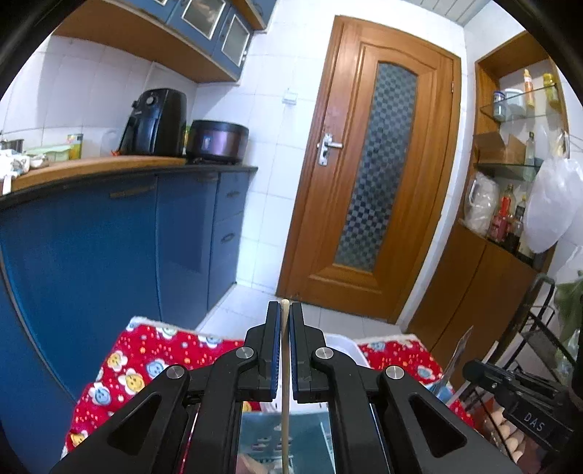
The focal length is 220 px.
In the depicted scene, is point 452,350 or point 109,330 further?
point 452,350

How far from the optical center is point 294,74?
1009mm

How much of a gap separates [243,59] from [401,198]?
4.122 feet

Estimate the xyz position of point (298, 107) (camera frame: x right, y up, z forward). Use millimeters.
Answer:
(67, 799, 1078)

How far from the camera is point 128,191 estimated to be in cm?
42.4

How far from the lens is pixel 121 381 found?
0.659ft

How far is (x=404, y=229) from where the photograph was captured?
1185 millimetres

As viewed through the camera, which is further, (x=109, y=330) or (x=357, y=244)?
(x=357, y=244)

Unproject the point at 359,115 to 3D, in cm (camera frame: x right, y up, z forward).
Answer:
(39.2, 72.8, 101.8)

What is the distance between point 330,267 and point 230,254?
0.60 metres

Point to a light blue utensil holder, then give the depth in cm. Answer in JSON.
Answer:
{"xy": [308, 439], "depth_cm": 13.7}

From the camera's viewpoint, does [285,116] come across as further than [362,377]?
Yes

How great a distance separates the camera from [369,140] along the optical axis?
1.06 meters

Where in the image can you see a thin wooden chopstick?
(284,401)

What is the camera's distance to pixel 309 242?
1301mm

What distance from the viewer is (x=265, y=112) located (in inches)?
44.00

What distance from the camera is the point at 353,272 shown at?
1.32m

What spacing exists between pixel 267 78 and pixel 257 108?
0.690 ft

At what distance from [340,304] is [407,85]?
4.720ft
